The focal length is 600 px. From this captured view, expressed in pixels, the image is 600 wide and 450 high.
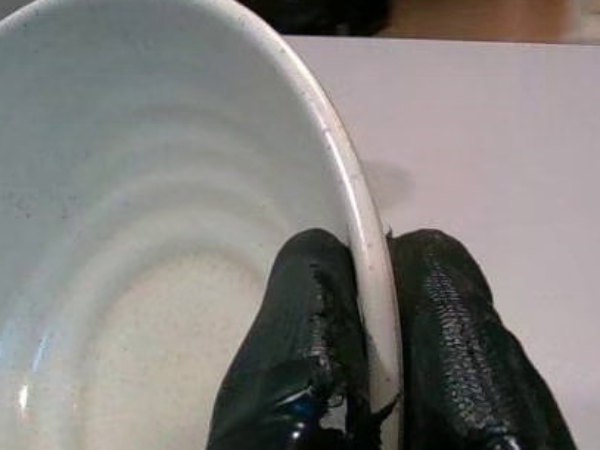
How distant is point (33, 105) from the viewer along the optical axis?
0.480 ft

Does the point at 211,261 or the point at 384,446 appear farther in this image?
the point at 211,261

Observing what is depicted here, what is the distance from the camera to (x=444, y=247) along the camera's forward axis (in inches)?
3.09

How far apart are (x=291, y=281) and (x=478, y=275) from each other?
2.5 cm

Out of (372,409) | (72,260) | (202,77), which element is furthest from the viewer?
(72,260)

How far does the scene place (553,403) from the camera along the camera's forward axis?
0.063m

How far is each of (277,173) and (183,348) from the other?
0.049m

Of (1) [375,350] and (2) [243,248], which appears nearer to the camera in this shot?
(1) [375,350]

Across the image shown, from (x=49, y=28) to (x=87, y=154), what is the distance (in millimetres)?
31

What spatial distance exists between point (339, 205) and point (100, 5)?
74mm

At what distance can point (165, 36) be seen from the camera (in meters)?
0.121

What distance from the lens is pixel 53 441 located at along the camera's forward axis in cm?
15.0

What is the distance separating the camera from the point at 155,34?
0.122m

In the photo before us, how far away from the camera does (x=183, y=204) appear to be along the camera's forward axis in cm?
14.5

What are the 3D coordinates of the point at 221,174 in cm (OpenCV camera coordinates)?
(-1.8, -1.1, 13.7)

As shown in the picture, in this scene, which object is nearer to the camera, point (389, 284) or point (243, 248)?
point (389, 284)

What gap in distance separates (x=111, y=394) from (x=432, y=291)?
10.3cm

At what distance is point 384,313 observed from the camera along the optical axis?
0.072 m

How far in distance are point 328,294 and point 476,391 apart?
21 mm

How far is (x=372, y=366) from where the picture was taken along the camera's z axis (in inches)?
2.73

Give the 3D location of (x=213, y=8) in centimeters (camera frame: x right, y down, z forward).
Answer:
(-1.5, -3.8, 10.4)

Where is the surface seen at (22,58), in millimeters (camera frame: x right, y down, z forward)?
(-64, -39, 140)

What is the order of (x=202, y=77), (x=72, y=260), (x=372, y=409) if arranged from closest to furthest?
(x=372, y=409) → (x=202, y=77) → (x=72, y=260)
